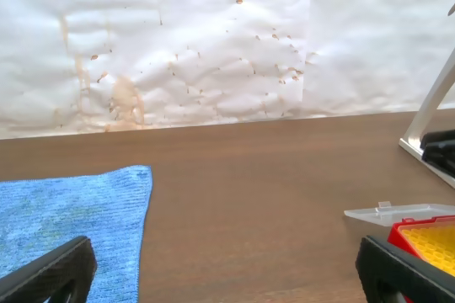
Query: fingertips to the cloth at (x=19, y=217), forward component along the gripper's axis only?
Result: about 19.5 cm
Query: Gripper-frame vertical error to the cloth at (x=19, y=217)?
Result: down: 16.4 cm
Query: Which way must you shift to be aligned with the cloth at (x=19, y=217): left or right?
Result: left
